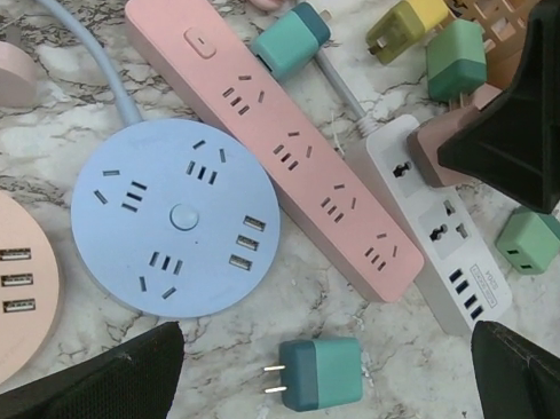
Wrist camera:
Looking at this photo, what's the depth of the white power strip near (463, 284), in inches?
13.6 in

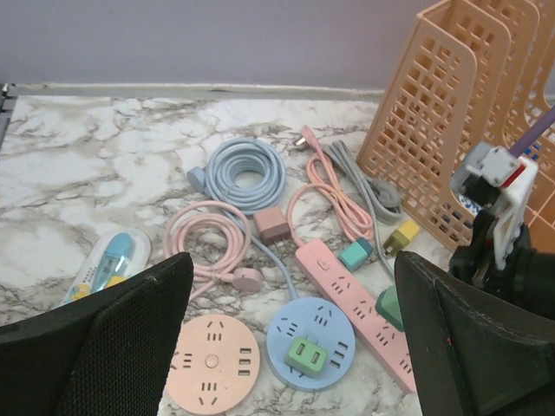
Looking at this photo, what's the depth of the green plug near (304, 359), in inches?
15.7 in

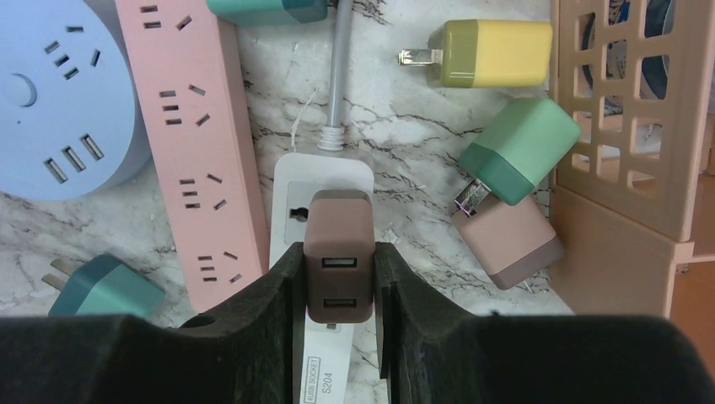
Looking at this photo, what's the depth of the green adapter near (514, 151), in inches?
6.3 in

